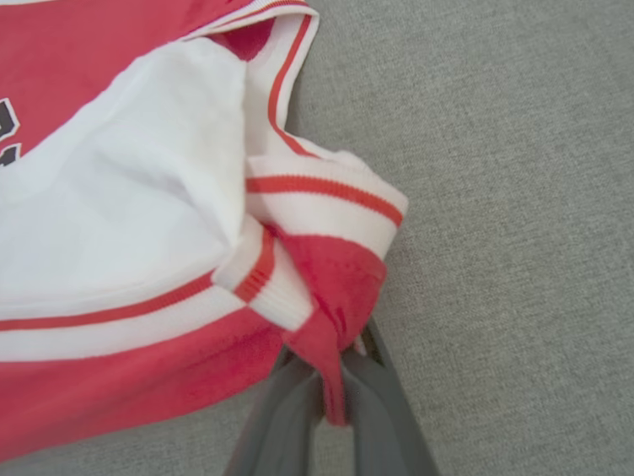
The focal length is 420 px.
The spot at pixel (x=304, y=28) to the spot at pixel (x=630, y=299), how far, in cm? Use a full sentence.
Measured in 3D, the distance from the spot at pixel (x=304, y=28) to the spot at pixel (x=630, y=299) is 17.6 centimetres.
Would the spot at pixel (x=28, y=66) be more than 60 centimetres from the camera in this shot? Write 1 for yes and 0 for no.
0
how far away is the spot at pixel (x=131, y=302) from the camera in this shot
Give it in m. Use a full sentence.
The distance between the lens and the spot at pixel (x=131, y=302) is 0.140 metres.
